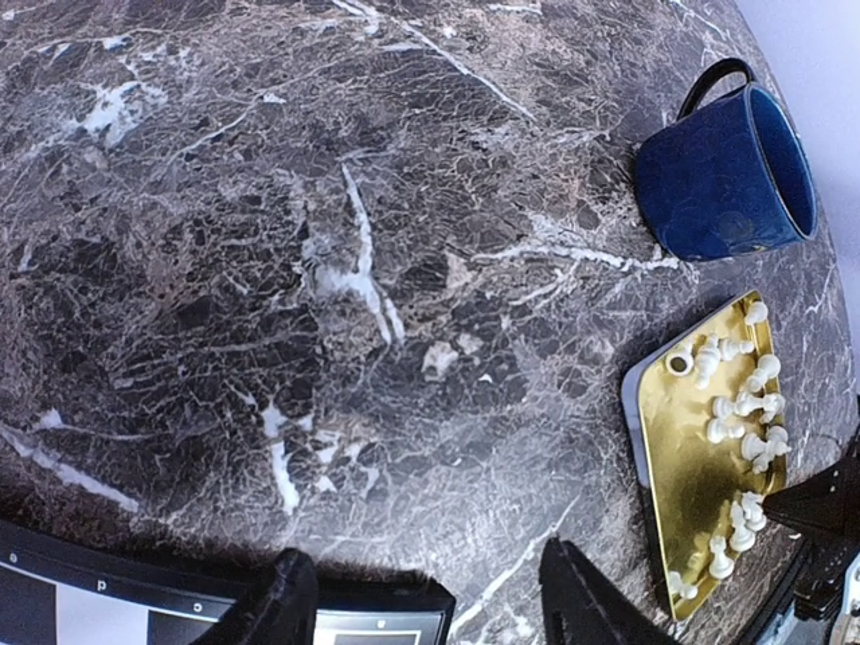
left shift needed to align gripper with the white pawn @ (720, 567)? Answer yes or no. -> no
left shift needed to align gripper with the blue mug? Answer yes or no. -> no
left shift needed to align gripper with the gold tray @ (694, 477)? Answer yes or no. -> no
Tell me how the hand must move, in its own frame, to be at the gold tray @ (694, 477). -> right: 16.7 cm / down: 9.7 cm / forward: 11.9 cm
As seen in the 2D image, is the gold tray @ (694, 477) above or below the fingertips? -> above
